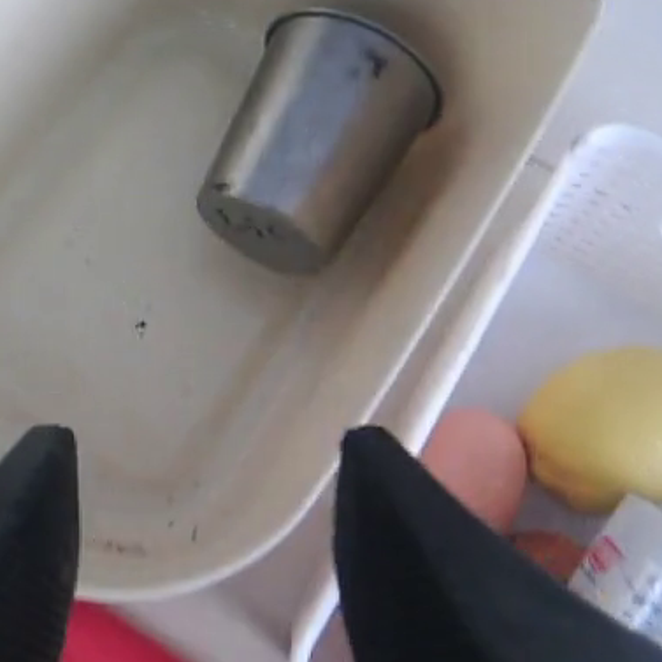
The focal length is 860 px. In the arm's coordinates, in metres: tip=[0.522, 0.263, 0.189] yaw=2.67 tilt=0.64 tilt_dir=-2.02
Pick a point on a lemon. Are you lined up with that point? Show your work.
Lemon: pixel (626, 422)
Spot straight below the gripper: (203, 495)
Gap right in the picture ≈ 0.136 m
Gap up in the picture ≈ 0.026 m
Picture right, in the arm's axes = (cos(yaw), sin(yaw)) = (cos(2.67), sin(2.67)) = (-0.891, 0.454)
Picture up, in the arm's axes = (-sin(yaw), cos(yaw)) = (-0.454, -0.891)
Move = gap right × picture right + gap up × picture up = 0.136 × (-0.891, 0.454) + 0.026 × (-0.454, -0.891) = (-0.133, 0.039) m
Goal = tip + move = (0.522, 0.263) + (-0.133, 0.039) = (0.389, 0.302) m
Distance to move = √((-0.133)² + 0.039²) = 0.139 m
Lined up (within 0.02 m)? 0.139 ≥ 0.02, so no
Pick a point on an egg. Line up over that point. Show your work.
Egg: pixel (474, 453)
Spot straight below the gripper: (203, 495)
Gap right in the picture ≈ 0.091 m
Gap up in the picture ≈ 0.015 m
Picture right, in the arm's axes = (cos(yaw), sin(yaw)) = (cos(2.67), sin(2.67)) = (-0.891, 0.454)
Picture up, in the arm's axes = (-sin(yaw), cos(yaw)) = (-0.454, -0.891)
Move = gap right × picture right + gap up × picture up = 0.091 × (-0.891, 0.454) + 0.015 × (-0.454, -0.891) = (-0.088, 0.028) m
Goal = tip + move = (0.522, 0.263) + (-0.088, 0.028) = (0.434, 0.291) m
Distance to move = √((-0.088)² + 0.028²) = 0.092 m
Lined up before moving (within 0.02 m)? 0.092 ≥ 0.02, so no
